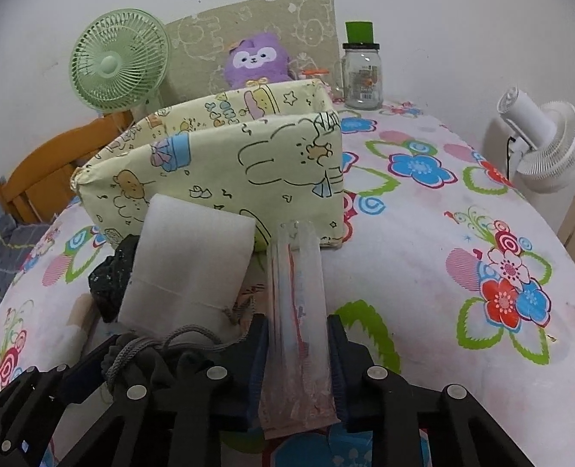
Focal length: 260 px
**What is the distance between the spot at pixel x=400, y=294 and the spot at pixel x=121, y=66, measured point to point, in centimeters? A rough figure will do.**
about 53 centimeters

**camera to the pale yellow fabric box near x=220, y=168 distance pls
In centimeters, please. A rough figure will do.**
about 15 centimeters

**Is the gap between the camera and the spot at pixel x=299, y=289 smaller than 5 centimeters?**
no

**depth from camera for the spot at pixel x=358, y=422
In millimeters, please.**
about 58 millimeters

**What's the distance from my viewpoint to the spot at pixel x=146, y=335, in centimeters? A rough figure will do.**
about 12 centimeters

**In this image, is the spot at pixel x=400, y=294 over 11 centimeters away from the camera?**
yes

